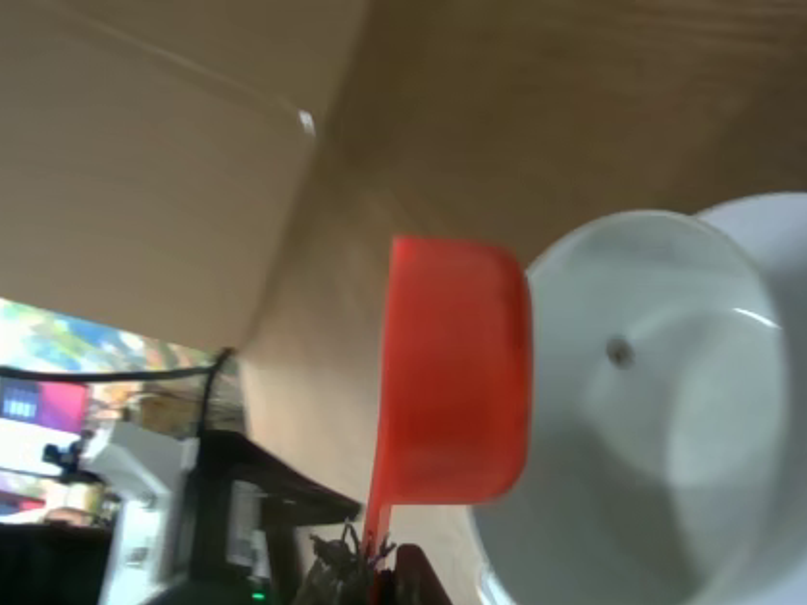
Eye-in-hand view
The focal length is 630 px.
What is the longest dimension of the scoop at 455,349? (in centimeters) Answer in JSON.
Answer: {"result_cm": 5}
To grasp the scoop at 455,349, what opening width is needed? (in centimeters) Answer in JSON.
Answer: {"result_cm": 3}
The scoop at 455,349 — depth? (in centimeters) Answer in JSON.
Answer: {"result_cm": 12}
